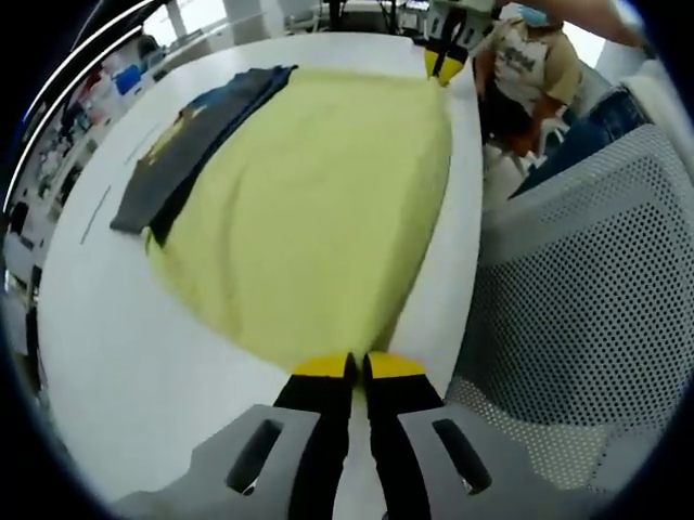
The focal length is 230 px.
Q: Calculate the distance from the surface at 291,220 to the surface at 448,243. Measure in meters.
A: Around 0.116 meters, point to point.
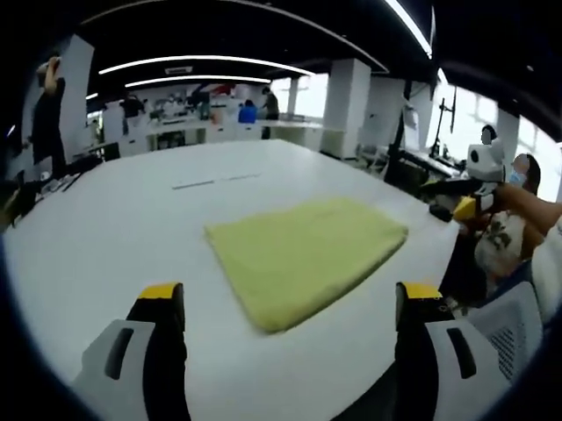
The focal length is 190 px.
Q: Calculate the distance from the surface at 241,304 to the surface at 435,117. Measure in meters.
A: Around 4.725 meters, point to point.
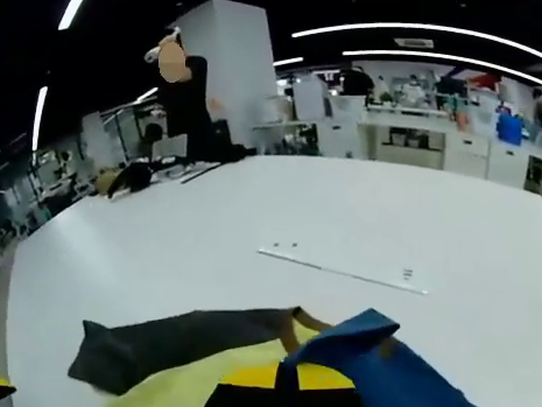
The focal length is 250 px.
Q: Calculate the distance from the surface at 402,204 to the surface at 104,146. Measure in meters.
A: Around 5.928 meters, point to point.
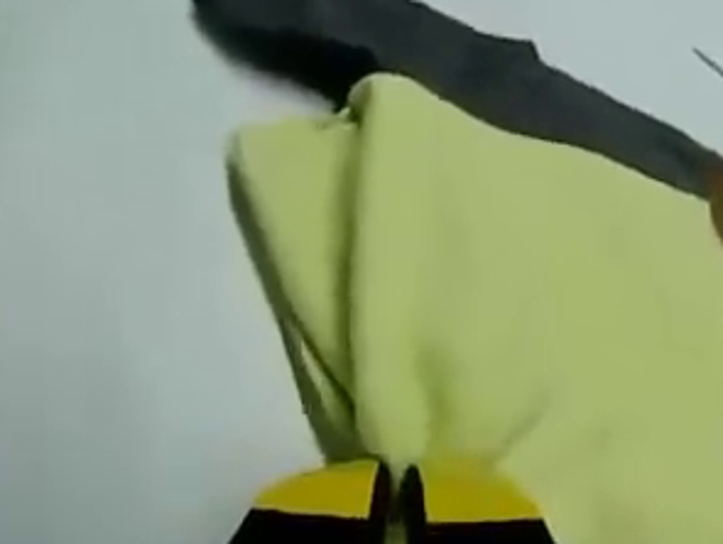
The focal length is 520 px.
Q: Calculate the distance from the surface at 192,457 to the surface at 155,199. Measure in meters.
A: Around 0.098 meters, point to point.
